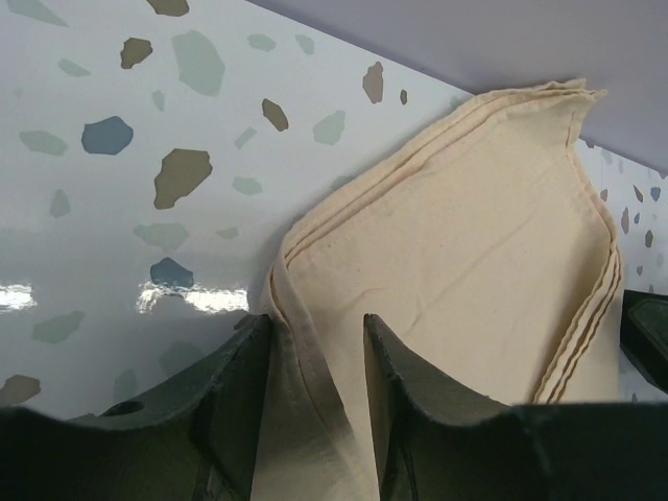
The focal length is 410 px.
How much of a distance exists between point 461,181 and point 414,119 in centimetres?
4.0

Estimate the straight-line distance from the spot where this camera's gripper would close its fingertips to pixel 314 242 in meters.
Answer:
0.034

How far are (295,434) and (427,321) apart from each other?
0.079m

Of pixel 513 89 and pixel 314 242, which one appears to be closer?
pixel 314 242

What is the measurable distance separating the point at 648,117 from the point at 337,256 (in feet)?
0.737

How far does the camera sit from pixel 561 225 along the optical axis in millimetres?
252

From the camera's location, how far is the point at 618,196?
30.5 centimetres

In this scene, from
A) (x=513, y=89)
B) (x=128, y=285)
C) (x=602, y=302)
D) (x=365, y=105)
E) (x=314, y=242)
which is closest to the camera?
(x=128, y=285)

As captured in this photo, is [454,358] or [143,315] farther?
[454,358]

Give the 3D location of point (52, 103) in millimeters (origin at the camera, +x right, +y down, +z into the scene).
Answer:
(-91, -47, 126)

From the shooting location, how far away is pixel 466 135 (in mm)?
210

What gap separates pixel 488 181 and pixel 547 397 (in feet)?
0.414

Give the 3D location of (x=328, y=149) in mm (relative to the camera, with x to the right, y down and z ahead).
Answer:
(-5, -45, 176)

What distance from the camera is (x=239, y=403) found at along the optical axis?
0.094 meters

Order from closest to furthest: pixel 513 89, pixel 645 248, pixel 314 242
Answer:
1. pixel 314 242
2. pixel 513 89
3. pixel 645 248

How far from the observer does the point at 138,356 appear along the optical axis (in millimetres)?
134

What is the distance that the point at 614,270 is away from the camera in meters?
0.260

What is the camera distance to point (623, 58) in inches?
7.56

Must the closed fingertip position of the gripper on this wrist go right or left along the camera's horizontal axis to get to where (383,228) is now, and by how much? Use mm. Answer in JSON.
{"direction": "right", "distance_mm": 27}

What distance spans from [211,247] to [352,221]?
5.9 cm

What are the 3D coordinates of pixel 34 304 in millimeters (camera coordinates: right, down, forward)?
(-92, 15, 121)

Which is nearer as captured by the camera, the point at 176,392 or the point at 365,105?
the point at 176,392

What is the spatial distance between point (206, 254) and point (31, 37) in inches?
3.35

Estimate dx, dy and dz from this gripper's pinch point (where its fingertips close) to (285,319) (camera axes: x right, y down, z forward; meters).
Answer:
(-0.012, 0.000, 0.003)

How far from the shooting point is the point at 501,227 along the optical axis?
22.4 cm

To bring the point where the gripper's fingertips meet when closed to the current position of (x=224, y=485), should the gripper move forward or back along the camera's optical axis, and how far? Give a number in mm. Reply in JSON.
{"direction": "back", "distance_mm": 67}

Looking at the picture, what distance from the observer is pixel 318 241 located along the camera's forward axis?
0.544 feet
